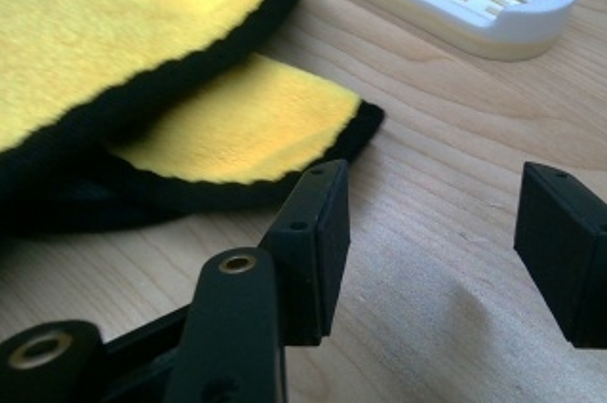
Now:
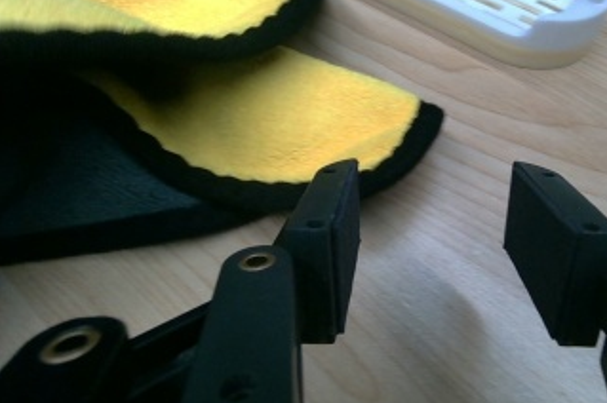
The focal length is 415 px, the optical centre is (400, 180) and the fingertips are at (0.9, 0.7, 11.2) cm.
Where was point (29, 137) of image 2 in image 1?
out of view
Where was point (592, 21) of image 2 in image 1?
[557, 13]
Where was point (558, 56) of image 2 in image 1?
[523, 47]
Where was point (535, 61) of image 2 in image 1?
[501, 53]
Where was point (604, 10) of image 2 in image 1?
[569, 2]
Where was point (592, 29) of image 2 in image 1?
[557, 21]
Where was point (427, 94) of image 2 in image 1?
[389, 84]
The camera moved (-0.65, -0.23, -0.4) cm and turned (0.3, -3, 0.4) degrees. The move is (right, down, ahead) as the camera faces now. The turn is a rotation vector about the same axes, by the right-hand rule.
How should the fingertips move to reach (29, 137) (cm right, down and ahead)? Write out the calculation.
Same point in image 1: out of view, so can't triangulate
Depth by eye: about 14.3 cm
Right of the camera = (x - centre x) * depth / focal length = (29 - 400) * 14.3 / 415 = -12.8 cm
Down from the camera = (y - centre y) * depth / focal length = (137 - 180) * 14.3 / 415 = -1.5 cm
Offset = (right, down, depth) - fingertips = (-12.8, -1.5, 14.3) - (0.9, 0.7, 11.2) = (-13.7, -2.2, 3.1) cm
Would closing now pinch that exact spot? no
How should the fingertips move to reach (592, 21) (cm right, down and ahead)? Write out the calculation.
Same point in image 1: (557, 13)
Lens distortion: small
With the camera's turn undone = (557, 13) rotated by (-0.3, 3, -0.4) degrees = (581, 11)
Shift in x = 581 - 592 = -11 px
Pixels from centre = 581 - 400 = 181 px
Depth = (focal length * move right - pixels from centre * move ahead) / shift = (415 * (-0.65) - 181 * (-0.4)) / (-11) = (-269.75 - (-72.4)) / (-11) = -197.35 / (-11) = 17.9 cm
Right of the camera = (x - centre x) * depth / focal length = (592 - 400) * 17.9 / 415 = 8.3 cm
Down from the camera = (y - centre y) * depth / focal length = (21 - 180) * 17.9 / 415 = -6.9 cm
Offset = (right, down, depth) - fingertips = (8.3, -6.9, 17.9) - (0.9, 0.7, 11.2) = (7.4, -7.6, 6.7) cm
Would closing now pinch that exact spot? no
